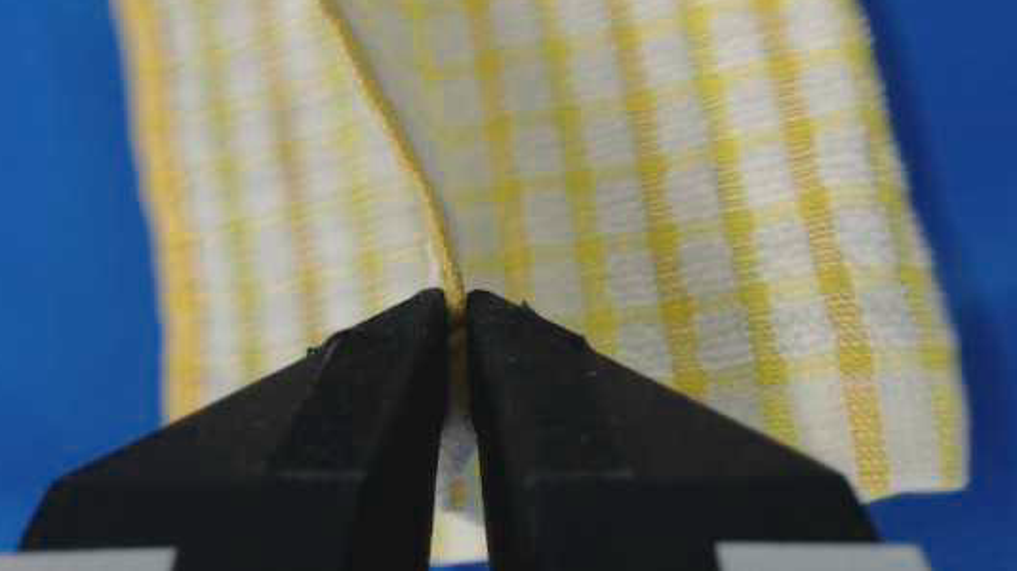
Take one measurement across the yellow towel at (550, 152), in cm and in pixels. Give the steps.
True size: about 14.2 cm
Edges: (139, 152), (894, 152)
Size in pixels = 894 - 139 = 755 px
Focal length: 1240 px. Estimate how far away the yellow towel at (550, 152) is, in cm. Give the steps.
Distance from the camera = focal length * true size / size in pixels = 1240 * 14.2 / 755 = 23.3 cm
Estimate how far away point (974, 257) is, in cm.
21.0
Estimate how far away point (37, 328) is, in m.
0.249
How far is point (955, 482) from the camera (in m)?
0.200
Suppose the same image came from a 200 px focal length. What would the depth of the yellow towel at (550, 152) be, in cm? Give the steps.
Distance from the camera = focal length * true size / size in pixels = 200 * 14.2 / 755 = 3.8 cm
